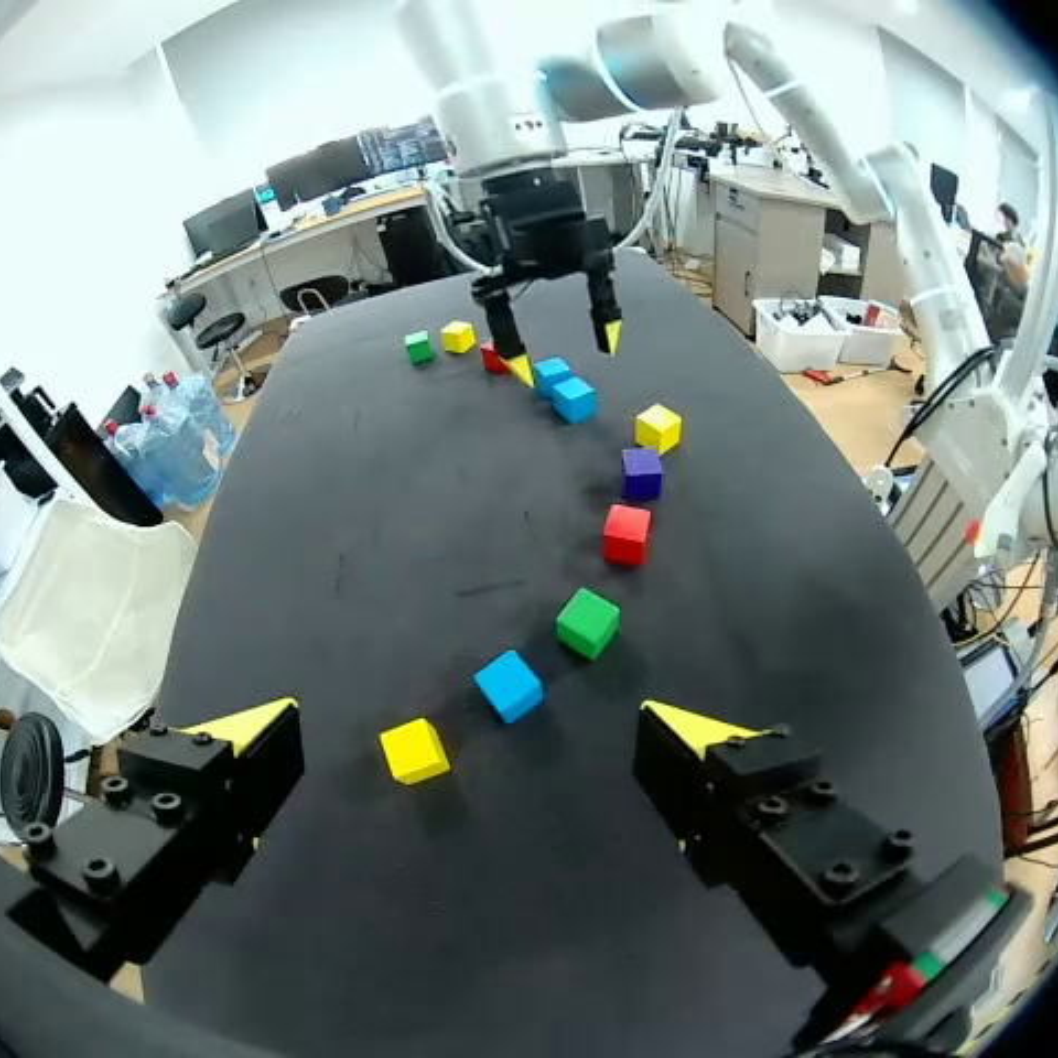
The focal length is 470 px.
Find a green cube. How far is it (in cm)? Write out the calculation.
Location: (589, 618)
Opposite edges: (571, 646), (603, 598)
Apparent size = √((603 − 571)² + (646 − 598)²) = 58 px
Real size ≈ 3.7 cm
Depth = focal length × real size / apparent size = 470 × 3.7 / 58 = 30.0 cm
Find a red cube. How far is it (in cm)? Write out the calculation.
Location: (629, 523)
Opposite edges: (622, 562), (629, 507)
Apparent size = √((629 − 622)² + (562 − 507)²) = 55 px
Real size ≈ 4.0 cm
Depth = focal length × real size / apparent size = 470 × 4.0 / 55 = 34.2 cm
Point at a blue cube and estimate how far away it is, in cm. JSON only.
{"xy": [505, 682], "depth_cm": 26.9}
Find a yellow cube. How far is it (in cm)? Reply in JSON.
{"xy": [413, 748], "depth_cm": 25.3}
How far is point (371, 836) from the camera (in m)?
0.247
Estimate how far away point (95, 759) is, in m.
1.037
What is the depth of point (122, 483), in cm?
157.3
